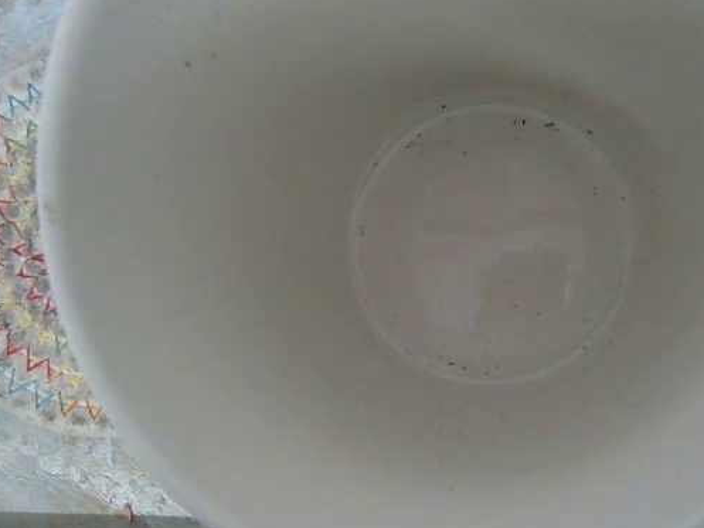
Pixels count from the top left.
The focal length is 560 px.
> Please indicate whether the robot's gripper is to the left or right of the round woven coaster at (21, 360) in the image.
1: left 2: right
2: right
> quick one: does the white cup at (466, 280) move right or left to get to the round woven coaster at (21, 360)?
1: left 2: right
1: left
> In the image, to move the round woven coaster at (21, 360) to the white cup at (466, 280), is the direction down or up?
1: down 2: up
2: up
> Would a 15 cm advance of the gripper leave its fingertips short of the spot where they're even with the round woven coaster at (21, 360)?
1: Yes 2: No
2: No
